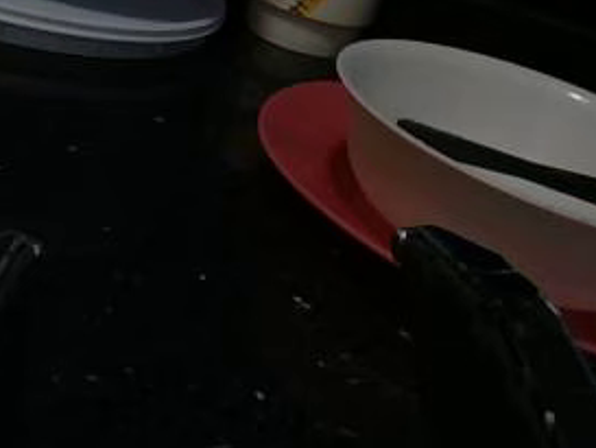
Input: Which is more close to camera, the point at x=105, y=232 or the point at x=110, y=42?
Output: The point at x=105, y=232
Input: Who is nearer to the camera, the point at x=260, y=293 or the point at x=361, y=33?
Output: The point at x=260, y=293
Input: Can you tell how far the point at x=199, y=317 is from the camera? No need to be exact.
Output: 270 mm
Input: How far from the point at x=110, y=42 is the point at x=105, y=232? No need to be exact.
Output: 171 mm
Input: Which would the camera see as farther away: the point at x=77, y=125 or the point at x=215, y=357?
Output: The point at x=77, y=125
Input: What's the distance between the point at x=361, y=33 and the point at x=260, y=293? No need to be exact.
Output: 315 mm
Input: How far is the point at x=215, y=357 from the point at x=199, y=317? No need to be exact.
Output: 17 mm
